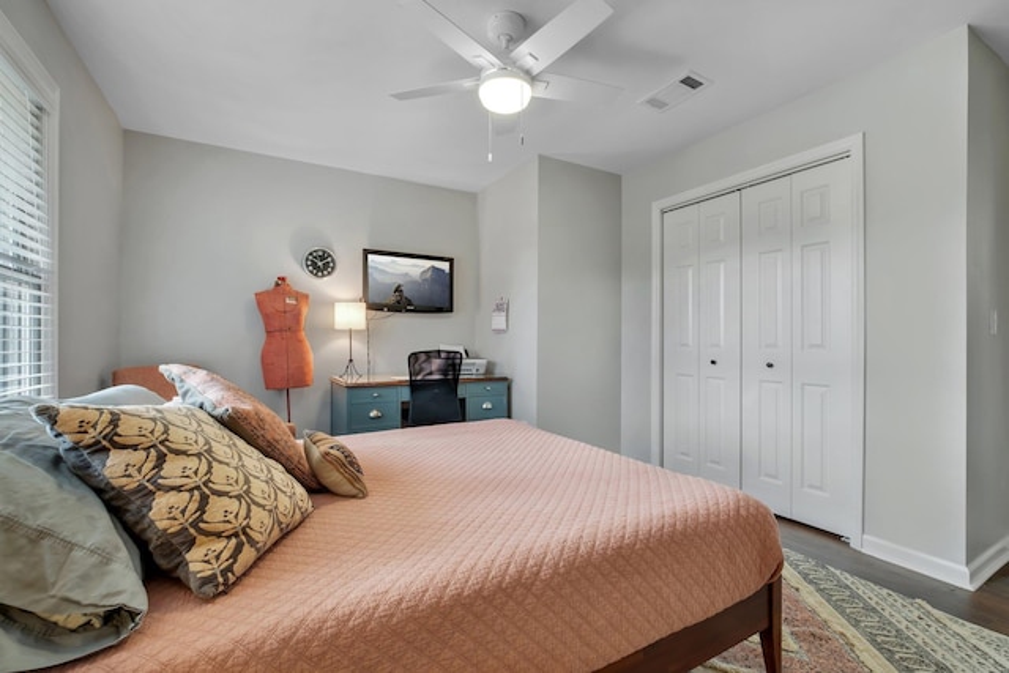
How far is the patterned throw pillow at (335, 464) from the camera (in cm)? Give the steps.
Edge pixels: (315, 431), (354, 498)
Actual size ≈ 24.3 cm
Size in pixels = √((354 − 315)² + (498 − 431)²) = 78 px
Focal length ≈ 460 px
Depth = focal length × actual size / size in pixels = 460 × 24.3 / 78 = 143.3 cm
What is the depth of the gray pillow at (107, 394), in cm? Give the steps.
Edge pixels: (60, 401), (165, 399)
Actual size ≈ 32.8 cm
Size in pixels = √((165 − 60)² + (401 − 399)²) = 105 px
Depth = focal length × actual size / size in pixels = 460 × 32.8 / 105 = 143.7 cm
